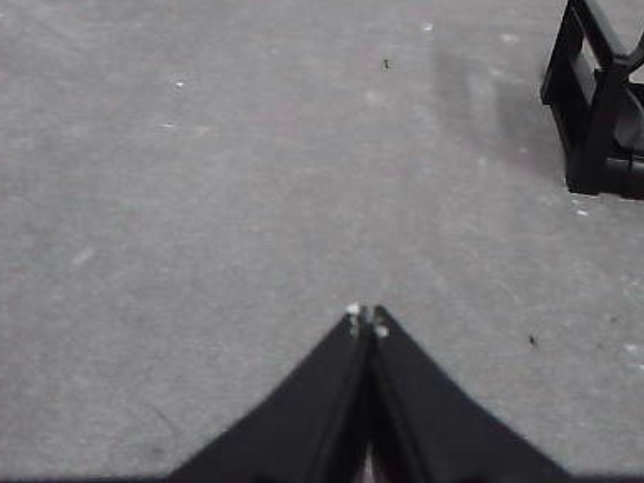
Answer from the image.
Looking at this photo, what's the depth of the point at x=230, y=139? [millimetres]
404
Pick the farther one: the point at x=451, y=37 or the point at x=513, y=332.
point at x=451, y=37
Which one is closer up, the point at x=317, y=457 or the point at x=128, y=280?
point at x=317, y=457
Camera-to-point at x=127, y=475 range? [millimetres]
245
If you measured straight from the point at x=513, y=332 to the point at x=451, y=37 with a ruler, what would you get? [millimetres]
306
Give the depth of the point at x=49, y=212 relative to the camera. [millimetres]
342
